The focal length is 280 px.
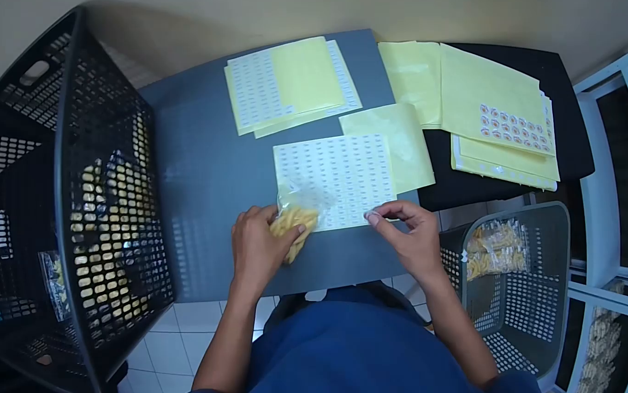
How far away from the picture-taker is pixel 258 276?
1.229 ft

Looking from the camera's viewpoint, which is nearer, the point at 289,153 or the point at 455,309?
the point at 455,309

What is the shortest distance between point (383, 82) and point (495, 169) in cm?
30.8

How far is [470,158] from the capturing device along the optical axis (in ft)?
1.759

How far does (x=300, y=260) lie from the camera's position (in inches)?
19.31

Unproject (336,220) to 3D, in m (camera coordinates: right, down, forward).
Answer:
(0.039, 0.041, 0.498)

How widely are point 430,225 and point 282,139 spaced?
0.989ft

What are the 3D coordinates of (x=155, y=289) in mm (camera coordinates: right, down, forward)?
(-269, 158, 413)

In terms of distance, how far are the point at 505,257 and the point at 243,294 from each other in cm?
88.3

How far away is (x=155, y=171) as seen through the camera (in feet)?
1.697

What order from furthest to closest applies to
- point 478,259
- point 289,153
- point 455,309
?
point 478,259 → point 289,153 → point 455,309

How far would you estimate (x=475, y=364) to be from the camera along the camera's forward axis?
0.999 feet

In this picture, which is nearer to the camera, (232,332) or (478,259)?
(232,332)

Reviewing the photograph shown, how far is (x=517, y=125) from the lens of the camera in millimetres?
540

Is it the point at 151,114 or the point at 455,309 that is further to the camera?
the point at 151,114

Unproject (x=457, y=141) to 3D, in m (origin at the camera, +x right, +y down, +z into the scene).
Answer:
(0.313, -0.121, 0.552)

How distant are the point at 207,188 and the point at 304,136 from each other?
0.207 meters

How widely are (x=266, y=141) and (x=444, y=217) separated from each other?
115.9 centimetres

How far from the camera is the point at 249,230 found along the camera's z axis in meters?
0.392

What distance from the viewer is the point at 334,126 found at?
19.97 inches

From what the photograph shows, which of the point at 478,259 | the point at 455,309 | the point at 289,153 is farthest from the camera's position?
the point at 478,259

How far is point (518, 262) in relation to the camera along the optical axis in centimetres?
78.1

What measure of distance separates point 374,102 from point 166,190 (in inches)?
17.32
